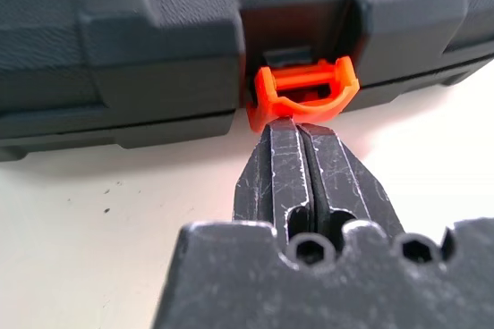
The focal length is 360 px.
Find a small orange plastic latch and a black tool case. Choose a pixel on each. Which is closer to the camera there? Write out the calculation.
Small orange plastic latch: at (311, 93), depth ≈ 10.3 cm
Black tool case: at (136, 20), depth ≈ 8.3 cm
Compare the depths: 8.3 < 10.3
Closer to the camera: black tool case
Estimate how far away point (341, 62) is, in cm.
10.1
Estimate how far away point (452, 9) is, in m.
0.107
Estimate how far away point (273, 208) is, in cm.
6.2
